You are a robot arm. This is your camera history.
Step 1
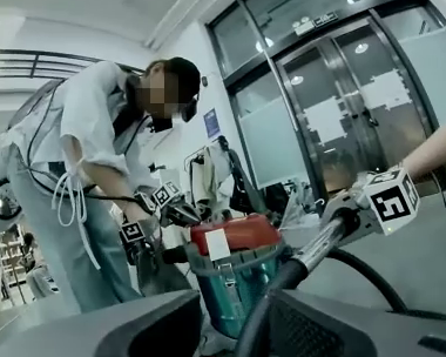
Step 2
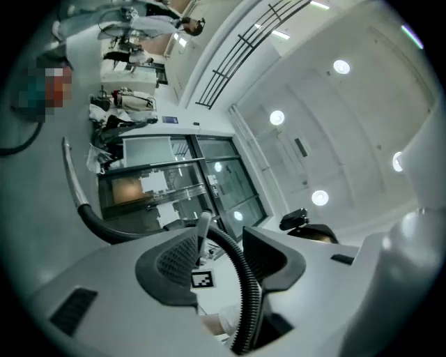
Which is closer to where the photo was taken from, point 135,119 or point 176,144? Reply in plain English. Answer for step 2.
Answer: Of point 135,119 and point 176,144, the lower depth value goes to point 135,119.
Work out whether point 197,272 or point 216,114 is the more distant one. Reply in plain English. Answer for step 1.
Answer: Comparing how far point 197,272 and point 216,114 are from the camera, the farther is point 216,114.
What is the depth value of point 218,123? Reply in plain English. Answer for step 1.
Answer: From where the picture was taken, point 218,123 is about 2.97 m away.
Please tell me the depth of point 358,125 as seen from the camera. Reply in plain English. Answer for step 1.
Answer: The depth of point 358,125 is 1.87 m.
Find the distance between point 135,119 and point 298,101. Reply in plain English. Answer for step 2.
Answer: Going straight from point 135,119 to point 298,101 covers 5.21 m.
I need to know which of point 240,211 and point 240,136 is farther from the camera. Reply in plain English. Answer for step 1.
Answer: Of point 240,211 and point 240,136, the camera is farther from point 240,136.
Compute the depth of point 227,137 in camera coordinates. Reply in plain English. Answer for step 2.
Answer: Measured from the camera, point 227,137 is 4.24 m away.
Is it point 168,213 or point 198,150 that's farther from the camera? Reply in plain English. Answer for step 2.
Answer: Of point 168,213 and point 198,150, the one sitting further away is point 198,150.
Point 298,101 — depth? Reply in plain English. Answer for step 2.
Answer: In camera coordinates, point 298,101 has a depth of 2.92 m.
